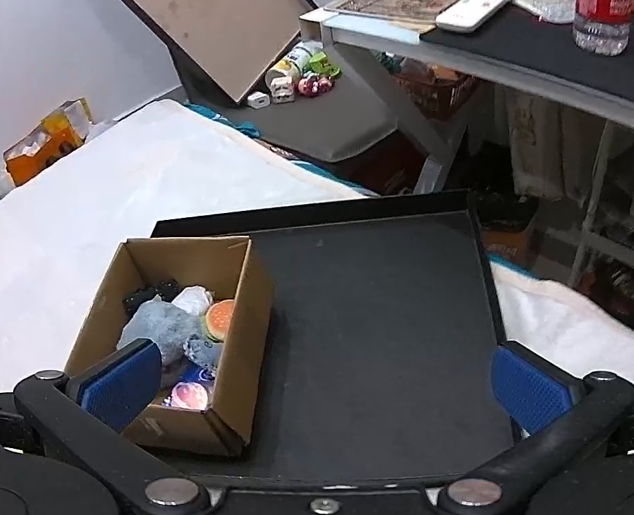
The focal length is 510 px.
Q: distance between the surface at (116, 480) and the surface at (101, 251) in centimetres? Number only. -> 65.4
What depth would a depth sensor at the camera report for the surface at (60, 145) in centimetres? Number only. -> 144.4
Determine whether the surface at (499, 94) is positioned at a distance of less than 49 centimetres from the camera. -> nope
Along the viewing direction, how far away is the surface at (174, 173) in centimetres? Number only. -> 75.8
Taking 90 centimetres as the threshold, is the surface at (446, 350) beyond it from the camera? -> nope
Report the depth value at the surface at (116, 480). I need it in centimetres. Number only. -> 5.9
